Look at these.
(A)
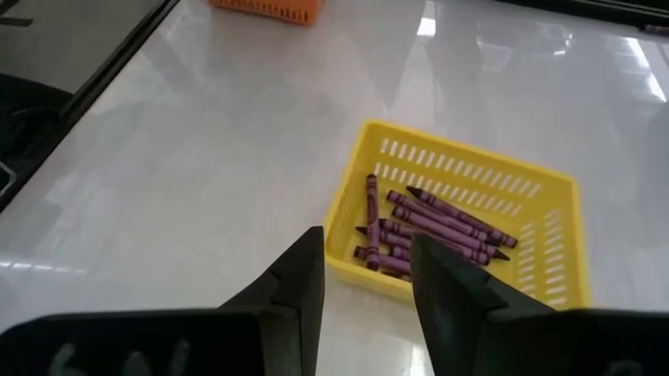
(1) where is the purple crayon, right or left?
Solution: Right
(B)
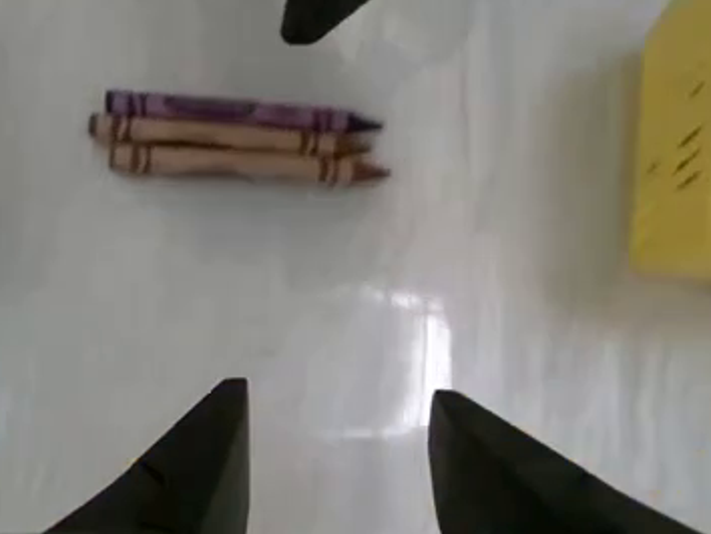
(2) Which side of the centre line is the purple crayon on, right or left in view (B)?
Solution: Left
